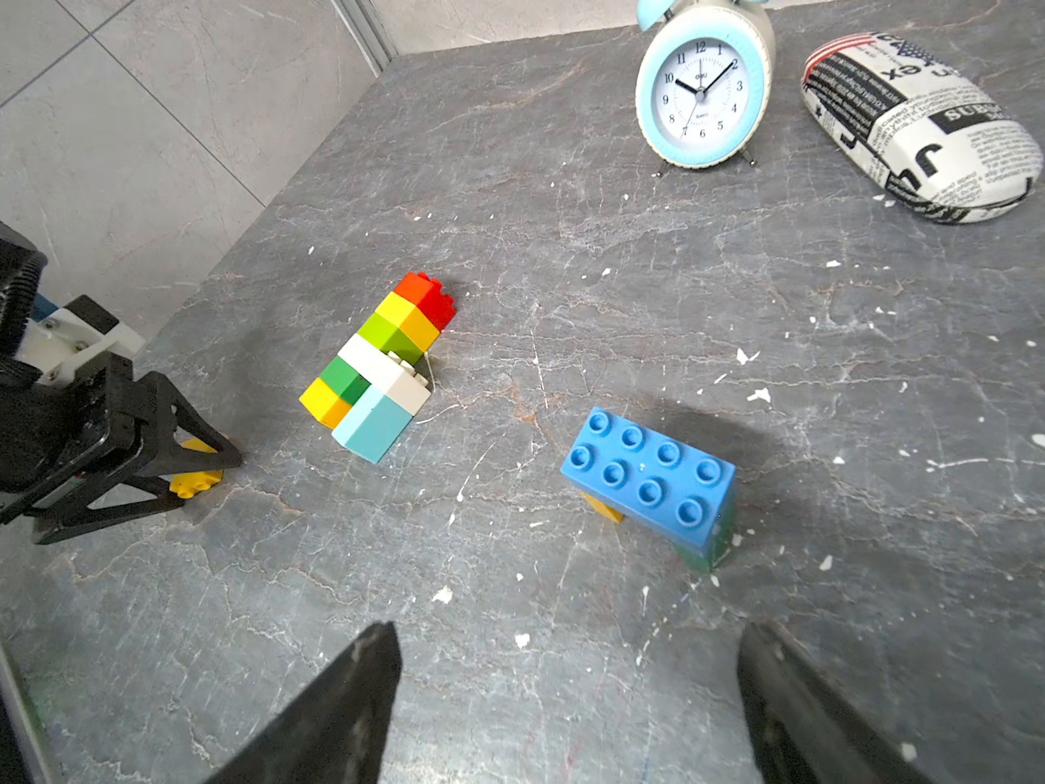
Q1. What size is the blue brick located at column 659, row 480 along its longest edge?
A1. 63 millimeters

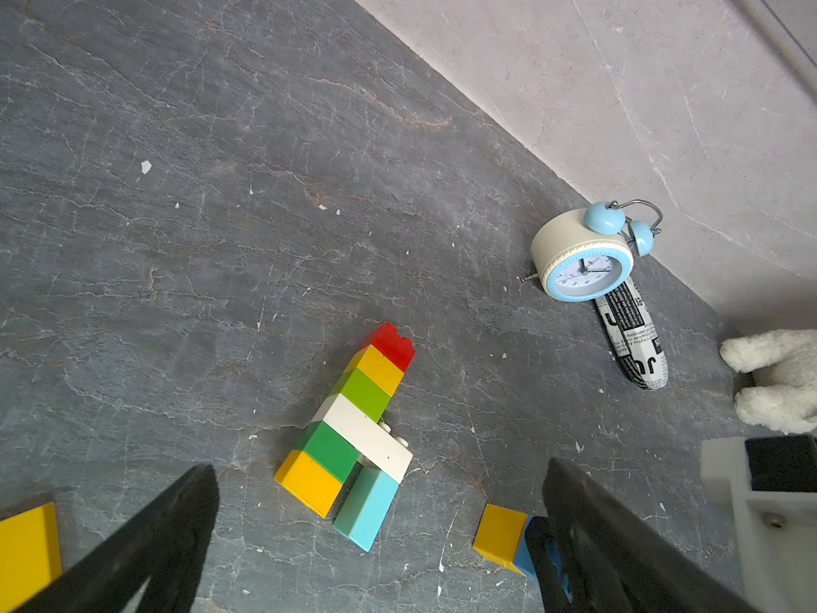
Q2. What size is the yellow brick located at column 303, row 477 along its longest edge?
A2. 36 millimeters

